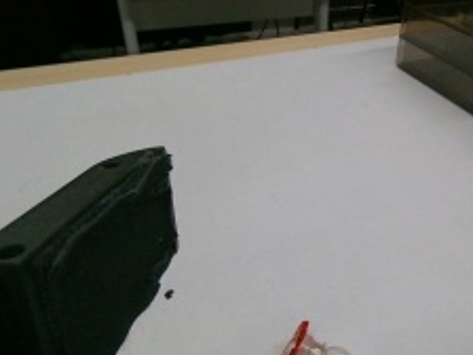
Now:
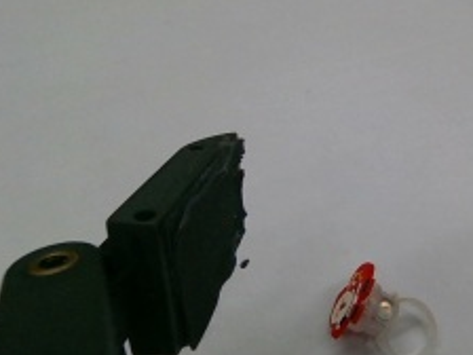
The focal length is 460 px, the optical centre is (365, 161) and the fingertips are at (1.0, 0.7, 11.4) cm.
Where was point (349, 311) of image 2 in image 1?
out of view
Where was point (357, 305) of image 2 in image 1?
[294, 349]
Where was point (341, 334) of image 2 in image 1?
out of view
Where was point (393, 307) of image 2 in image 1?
[323, 353]
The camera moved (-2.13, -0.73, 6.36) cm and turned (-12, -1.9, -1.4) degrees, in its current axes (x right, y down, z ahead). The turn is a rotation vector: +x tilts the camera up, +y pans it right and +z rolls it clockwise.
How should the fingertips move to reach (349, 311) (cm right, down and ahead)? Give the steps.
In image 1: out of view, so can't triangulate
Depth ~ 13.6 cm
Right of the camera = (x - centre x) * depth / focal length = (349 - 365) * 13.6 / 460 = -0.5 cm
Down from the camera = (y - centre y) * depth / focal length = (311 - 161) * 13.6 / 460 = 4.4 cm
From the fingertips = (right, down, depth) - fingertips = (-0.5, 4.4, 13.6) - (1.0, 0.7, 11.4) = (-1.5, 3.7, 2.2) cm
Is that point where the fingertips would close? no
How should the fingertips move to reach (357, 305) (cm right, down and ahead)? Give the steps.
In image 1: (294, 349)
Lens distortion: small
Without the rotation = (294, 349) rotated by (12, 1.9, 1.4) degrees = (310, 242)
Shift in y = 242 - 305 = -63 px
Pixels from centre = 242 - 161 = 81 px
Depth = (focal length * move down - pixels from centre * move ahead) / shift = (460 * (-0.73) - 81 * 6.36) / (-63) = (-335.8 - 515.16) / (-63) = -850.96 / (-63) = 13.5 cm
Right of the camera = (x - centre x) * depth / focal length = (357 - 365) * 13.5 / 460 = -0.2 cm
Down from the camera = (y - centre y) * depth / focal length = (305 - 161) * 13.5 / 460 = 4.2 cm
From the fingertips = (right, down, depth) - fingertips = (-0.2, 4.2, 13.5) - (1.0, 0.7, 11.4) = (-1.2, 3.5, 2.1) cm
Is that point where the fingertips would close? no
